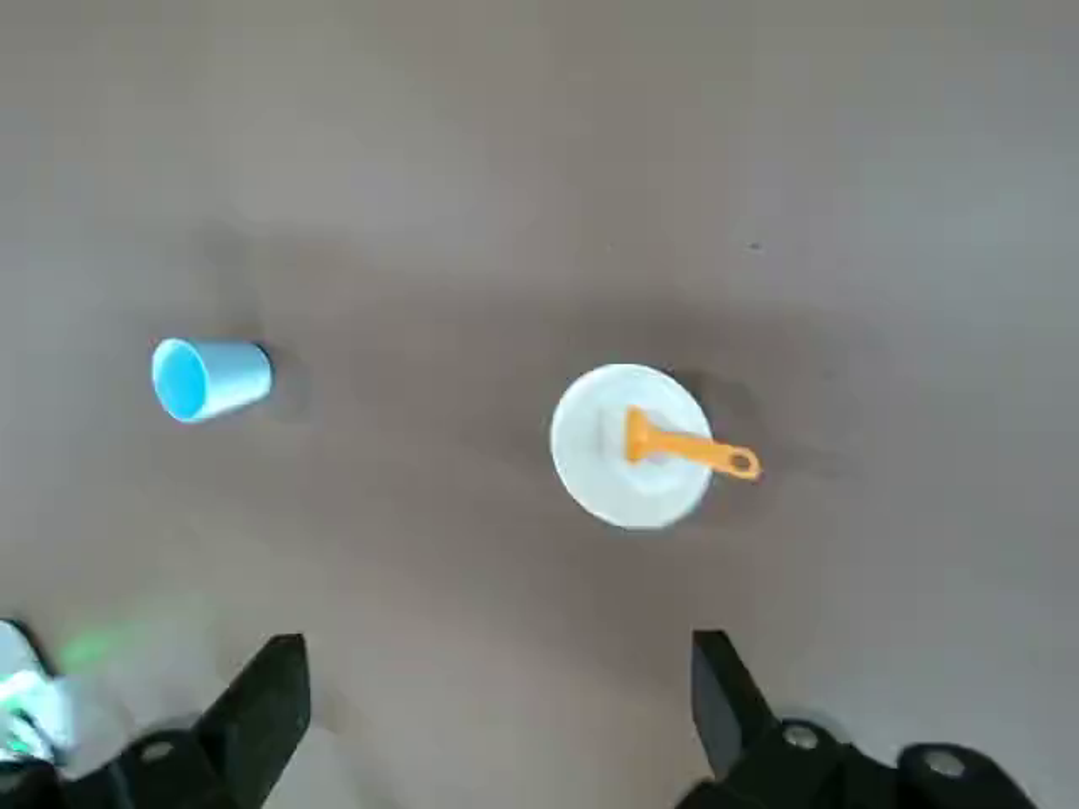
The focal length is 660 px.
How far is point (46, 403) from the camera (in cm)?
82.9
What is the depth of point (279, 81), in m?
0.588
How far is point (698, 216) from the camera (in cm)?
46.2
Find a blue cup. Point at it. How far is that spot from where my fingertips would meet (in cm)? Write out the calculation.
Where the fingertips would meet: at (505, 636), depth ≈ 15.6 cm
Blue cup: at (204, 380), depth ≈ 57.3 cm
Forward = object depth − fingertip depth = 57.3 − 15.6 = 41.7 cm
Right of the fingertips ≈ -28.9 cm
Down from the fingertips ≈ -7.9 cm
Distance = √(forward² + right² + down²) = √(41.7² + (-28.9)² + (-7.9)²) = 51.3 cm
